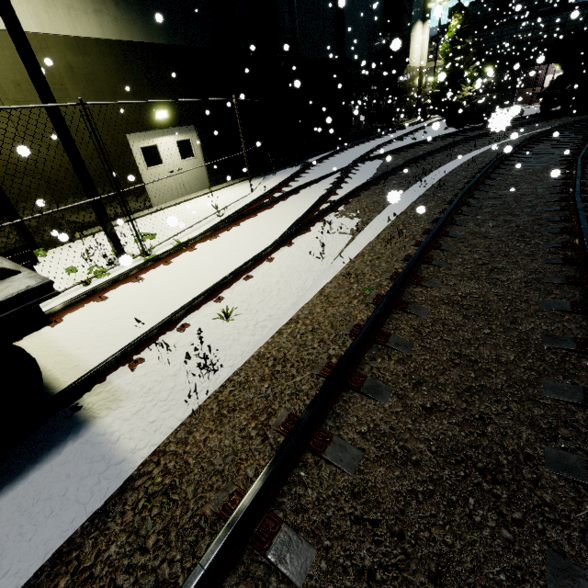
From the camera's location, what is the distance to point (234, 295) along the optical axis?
15.0 feet

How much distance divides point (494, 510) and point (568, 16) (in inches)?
1776

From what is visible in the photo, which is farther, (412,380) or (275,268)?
(275,268)

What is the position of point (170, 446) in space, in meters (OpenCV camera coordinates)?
(-1.13, 1.39, 2.70)

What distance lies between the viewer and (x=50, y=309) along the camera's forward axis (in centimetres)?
456

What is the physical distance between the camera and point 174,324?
13.2ft

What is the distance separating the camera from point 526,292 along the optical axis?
12.6 feet

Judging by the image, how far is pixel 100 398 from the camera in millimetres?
3070

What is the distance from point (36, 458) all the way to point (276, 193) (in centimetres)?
903

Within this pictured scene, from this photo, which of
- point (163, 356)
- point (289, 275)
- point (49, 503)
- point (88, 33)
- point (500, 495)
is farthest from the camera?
point (88, 33)

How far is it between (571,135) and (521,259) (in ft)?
45.9

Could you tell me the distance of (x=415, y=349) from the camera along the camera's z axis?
3.21 metres

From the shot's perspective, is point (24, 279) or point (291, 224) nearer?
point (24, 279)

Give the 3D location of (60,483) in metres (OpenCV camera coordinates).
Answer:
(-1.92, 1.56, 2.42)

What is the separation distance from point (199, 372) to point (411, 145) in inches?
651

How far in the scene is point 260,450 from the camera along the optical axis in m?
2.43

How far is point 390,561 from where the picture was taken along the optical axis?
5.80 feet

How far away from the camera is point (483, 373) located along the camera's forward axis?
284cm

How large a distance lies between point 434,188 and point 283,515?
923cm

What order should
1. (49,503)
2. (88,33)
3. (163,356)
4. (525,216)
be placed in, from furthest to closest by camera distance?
(88,33) > (525,216) > (163,356) > (49,503)

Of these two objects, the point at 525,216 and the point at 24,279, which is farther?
the point at 525,216

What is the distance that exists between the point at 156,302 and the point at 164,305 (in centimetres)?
23

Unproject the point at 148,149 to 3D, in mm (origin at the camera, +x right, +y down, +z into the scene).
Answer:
(-5317, -5283, 10734)
